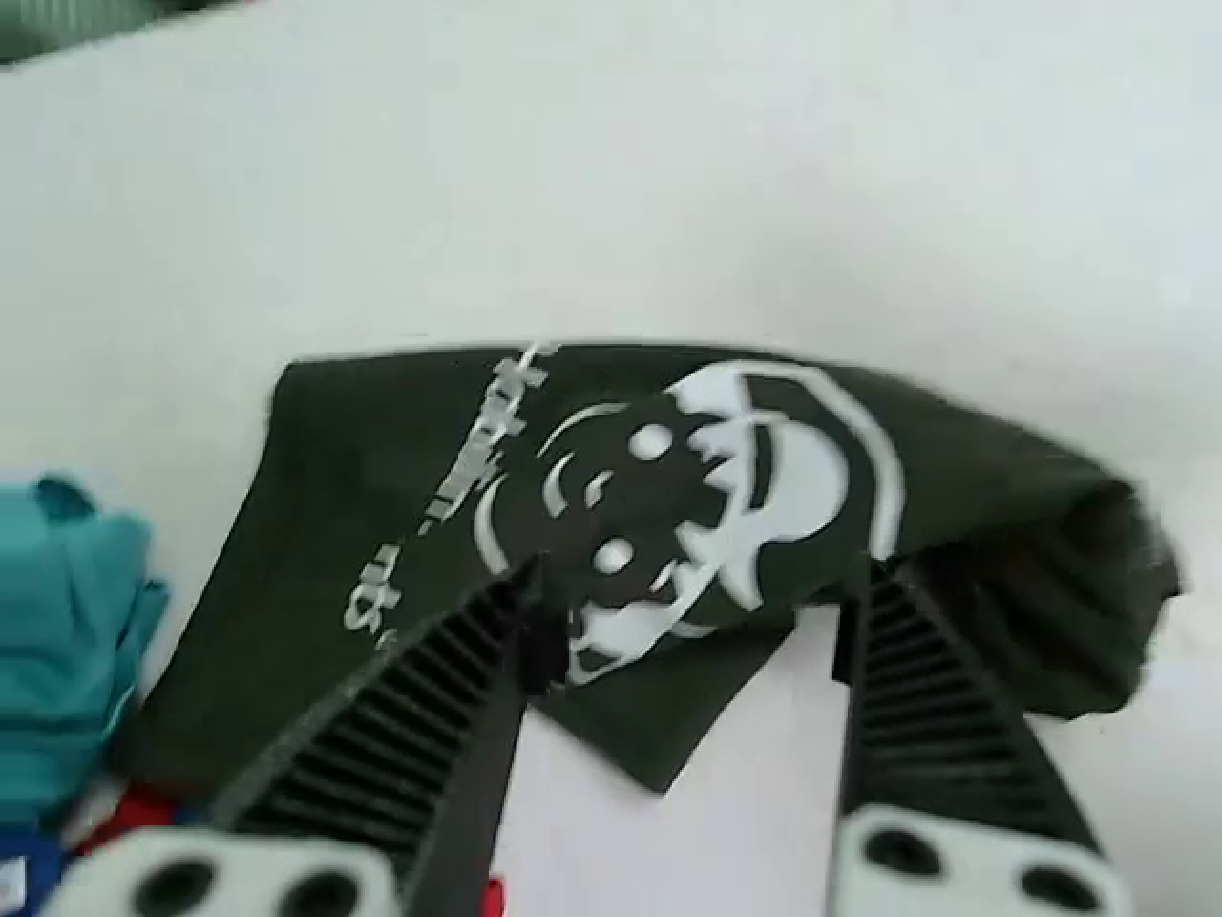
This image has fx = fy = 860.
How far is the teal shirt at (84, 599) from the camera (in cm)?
31.6
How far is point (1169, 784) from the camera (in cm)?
28.3
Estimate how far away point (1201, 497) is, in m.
0.30
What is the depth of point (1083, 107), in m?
0.33
